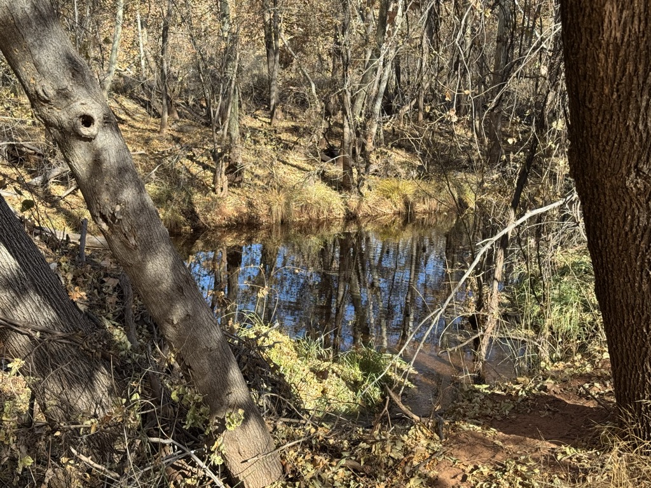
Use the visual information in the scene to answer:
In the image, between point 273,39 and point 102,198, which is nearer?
point 102,198

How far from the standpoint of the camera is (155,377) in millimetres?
3781

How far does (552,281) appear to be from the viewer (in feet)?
23.7

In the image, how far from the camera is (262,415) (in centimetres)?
384

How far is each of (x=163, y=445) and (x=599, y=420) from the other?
2888mm

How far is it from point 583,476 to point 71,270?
3999 mm

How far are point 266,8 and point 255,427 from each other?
13383 millimetres

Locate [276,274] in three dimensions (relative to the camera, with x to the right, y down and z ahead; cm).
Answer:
(-95, 58, 1153)

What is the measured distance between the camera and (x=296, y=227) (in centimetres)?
1567

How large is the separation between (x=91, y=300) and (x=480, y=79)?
13.2 ft

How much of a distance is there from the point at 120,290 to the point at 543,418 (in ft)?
11.3

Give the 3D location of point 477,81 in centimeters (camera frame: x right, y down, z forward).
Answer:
(165, -176, 647)

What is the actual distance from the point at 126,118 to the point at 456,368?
1642cm

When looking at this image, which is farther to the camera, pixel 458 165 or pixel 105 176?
pixel 458 165

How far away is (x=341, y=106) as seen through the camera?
64.0 ft

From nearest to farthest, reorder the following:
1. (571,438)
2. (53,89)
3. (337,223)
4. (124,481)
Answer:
(53,89), (124,481), (571,438), (337,223)

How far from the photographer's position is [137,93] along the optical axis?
23328mm

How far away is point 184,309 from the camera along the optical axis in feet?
10.4

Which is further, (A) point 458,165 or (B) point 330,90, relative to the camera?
(B) point 330,90

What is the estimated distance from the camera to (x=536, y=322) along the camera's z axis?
8.05 m

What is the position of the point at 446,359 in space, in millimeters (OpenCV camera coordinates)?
(1607, 1540, 7949)

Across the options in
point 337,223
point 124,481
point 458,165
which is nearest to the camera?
point 124,481

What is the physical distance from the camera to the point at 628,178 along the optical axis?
2656 mm
